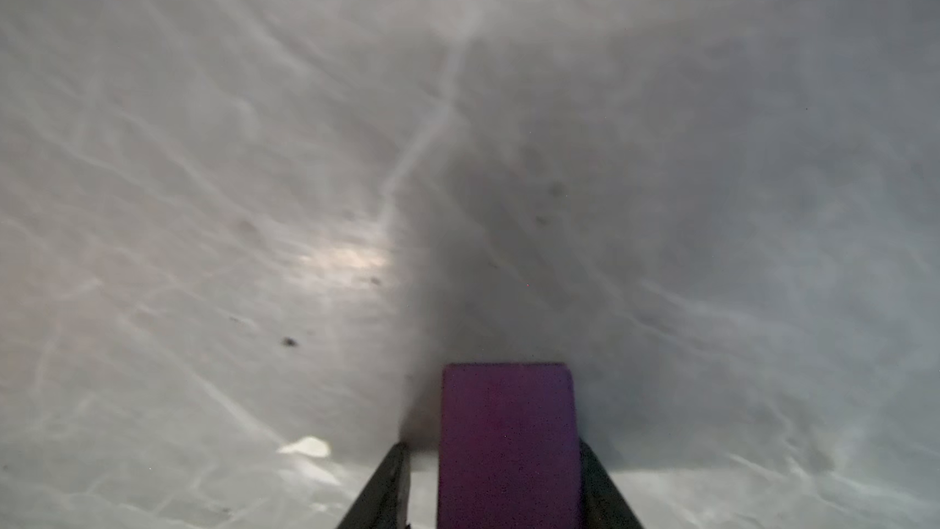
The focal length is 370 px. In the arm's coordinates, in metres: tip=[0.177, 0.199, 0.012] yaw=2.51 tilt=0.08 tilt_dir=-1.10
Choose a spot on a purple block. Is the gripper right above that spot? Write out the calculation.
Purple block: at (509, 474)
Going straight down, the gripper lands at: (484, 462)
Error right in the image ≈ 0.006 m
Error up in the image ≈ 0.014 m, ignoring height (the point only appears below the landing spot because of the viewpoint)
Image right, in the arm's axes = (cos(yaw), sin(yaw)) = (cos(2.51), sin(2.51)) = (-0.807, 0.590)
Image up, in the arm's axes = (-sin(yaw), cos(yaw)) = (-0.590, -0.807)
Move = error right × image right + error up × image up = 0.006 × (-0.807, 0.590) + 0.014 × (-0.590, -0.807) = (-0.013, -0.008) m
Target = tip + move = (0.177, 0.199) + (-0.013, -0.008) = (0.164, 0.191) m
Length of the move = √((-0.013)² + (-0.008)²) = 0.015 m
Lined up (within 0.02 m)? 0.015 < 0.02, so yes
